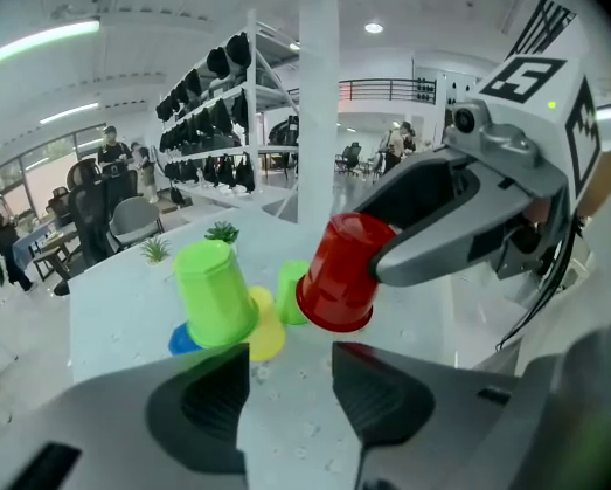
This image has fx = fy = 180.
**Question:** What is the distance between the camera and the spot at pixel (181, 108) (centimeters)?
**Answer:** 152 cm, roughly.

**Question:** How far is the spot at pixel (328, 115) from me, looking through this camera (centimeters)?
**Answer:** About 121 cm.

**Question:** depth check: the spot at pixel (337, 112) beyond the spot at pixel (301, 409)?
**Answer:** Yep.

**Question:** Along the viewing direction, how far away is the spot at pixel (335, 414) (centimeters)?
**Answer:** The spot at pixel (335, 414) sits about 14 cm away.

**Question:** Distance from camera: which is greater, the spot at pixel (235, 288) or the spot at pixel (227, 201)?
**Answer:** I think the spot at pixel (227, 201).

